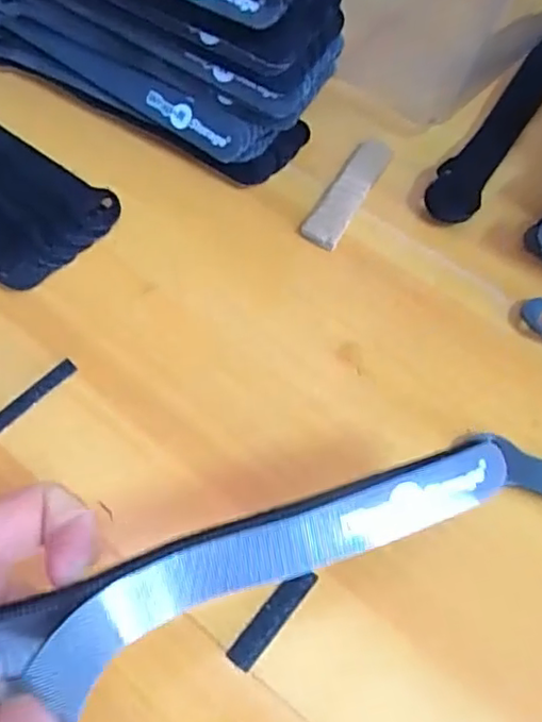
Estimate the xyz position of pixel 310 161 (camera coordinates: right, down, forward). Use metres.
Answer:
(0.023, -0.119, 0.390)

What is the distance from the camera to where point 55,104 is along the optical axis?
408 millimetres

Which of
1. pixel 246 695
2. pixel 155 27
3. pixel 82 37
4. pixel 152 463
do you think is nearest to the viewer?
pixel 246 695

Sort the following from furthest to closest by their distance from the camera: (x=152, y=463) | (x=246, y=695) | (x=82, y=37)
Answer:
1. (x=82, y=37)
2. (x=152, y=463)
3. (x=246, y=695)

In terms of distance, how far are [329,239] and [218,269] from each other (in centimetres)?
6.2

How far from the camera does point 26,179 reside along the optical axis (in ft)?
1.181

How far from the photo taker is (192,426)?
304mm

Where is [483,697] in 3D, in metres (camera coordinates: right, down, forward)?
(0.083, 0.131, 0.254)

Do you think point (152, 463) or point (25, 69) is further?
point (25, 69)

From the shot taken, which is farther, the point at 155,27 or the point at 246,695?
the point at 155,27

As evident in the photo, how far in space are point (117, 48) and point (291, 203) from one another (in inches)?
5.20

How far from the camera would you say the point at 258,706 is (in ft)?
0.793

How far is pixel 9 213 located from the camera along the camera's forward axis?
345mm

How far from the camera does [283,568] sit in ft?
0.647

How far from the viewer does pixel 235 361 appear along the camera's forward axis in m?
0.321

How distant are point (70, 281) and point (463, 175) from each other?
22.6cm

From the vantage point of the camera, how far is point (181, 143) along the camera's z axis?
378mm

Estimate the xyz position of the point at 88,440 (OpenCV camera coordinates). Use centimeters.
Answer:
(-8.2, 3.6, 29.3)

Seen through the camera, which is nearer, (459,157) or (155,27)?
(155,27)

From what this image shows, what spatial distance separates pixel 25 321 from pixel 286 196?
6.31 inches

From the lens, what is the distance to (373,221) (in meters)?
0.371

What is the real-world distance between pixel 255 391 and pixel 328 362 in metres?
0.040

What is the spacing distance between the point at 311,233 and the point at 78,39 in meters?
0.181
